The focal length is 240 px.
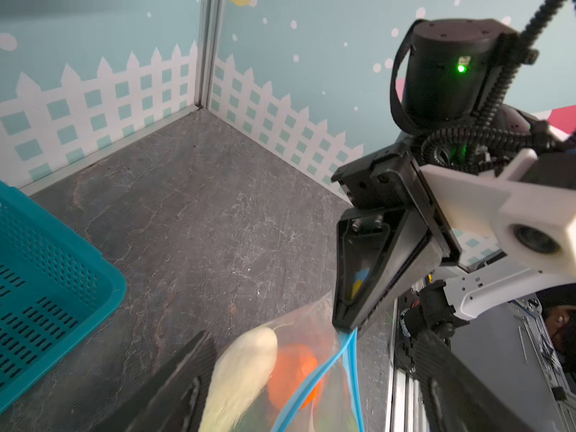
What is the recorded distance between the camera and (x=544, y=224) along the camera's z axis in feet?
0.292

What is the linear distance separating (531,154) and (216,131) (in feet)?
2.318

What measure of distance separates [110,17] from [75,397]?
0.539m

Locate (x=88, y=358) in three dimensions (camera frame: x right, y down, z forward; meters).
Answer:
(-0.261, 0.176, 0.358)

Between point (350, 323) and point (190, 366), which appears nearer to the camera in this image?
point (190, 366)

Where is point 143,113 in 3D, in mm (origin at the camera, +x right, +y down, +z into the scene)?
(-345, -232, 623)

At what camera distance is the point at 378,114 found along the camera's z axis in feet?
1.921

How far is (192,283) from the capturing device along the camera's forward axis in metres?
0.453

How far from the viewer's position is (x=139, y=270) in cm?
43.8

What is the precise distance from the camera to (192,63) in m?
0.671

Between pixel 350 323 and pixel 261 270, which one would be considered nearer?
pixel 350 323

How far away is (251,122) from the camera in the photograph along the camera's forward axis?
0.766 m

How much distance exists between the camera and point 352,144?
26.08 inches

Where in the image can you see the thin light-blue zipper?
[316, 375]

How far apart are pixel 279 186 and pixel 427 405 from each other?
61.2cm

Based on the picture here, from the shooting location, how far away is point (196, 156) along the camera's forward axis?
24.61 inches

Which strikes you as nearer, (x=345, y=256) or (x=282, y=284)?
(x=345, y=256)

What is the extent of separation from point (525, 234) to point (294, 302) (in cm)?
43.2
